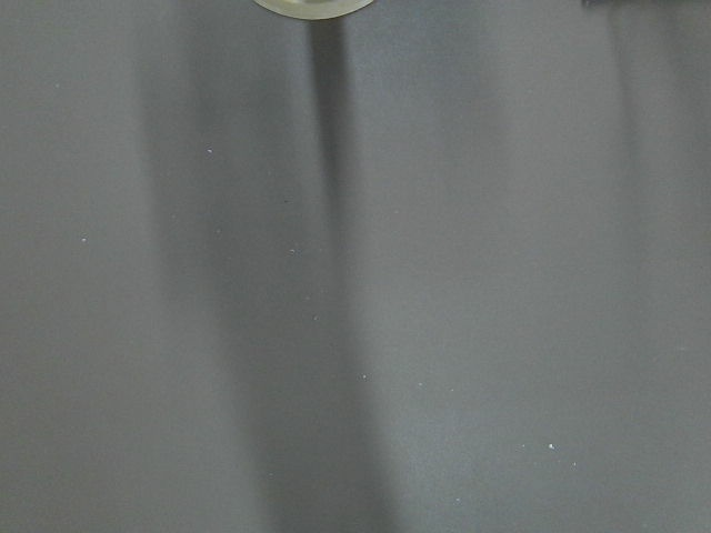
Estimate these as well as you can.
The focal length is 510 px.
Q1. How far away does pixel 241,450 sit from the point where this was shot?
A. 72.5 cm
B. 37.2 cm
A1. B

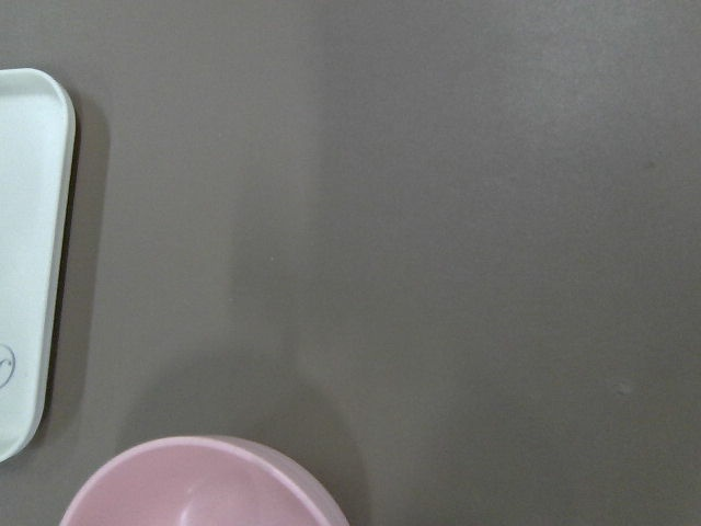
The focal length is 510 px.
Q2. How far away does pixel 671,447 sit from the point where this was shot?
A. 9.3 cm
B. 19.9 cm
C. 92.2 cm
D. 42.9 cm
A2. B

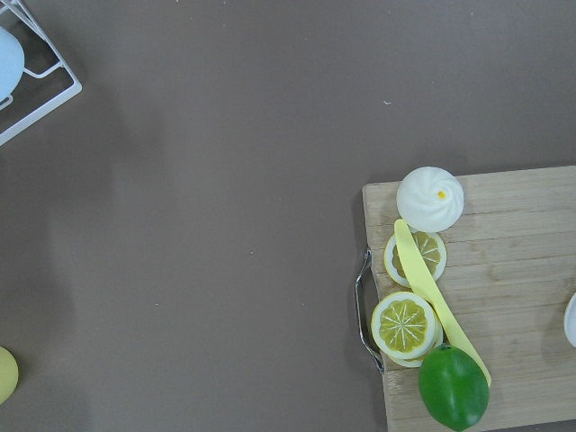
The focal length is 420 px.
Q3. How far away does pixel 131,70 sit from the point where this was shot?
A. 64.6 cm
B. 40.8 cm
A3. B

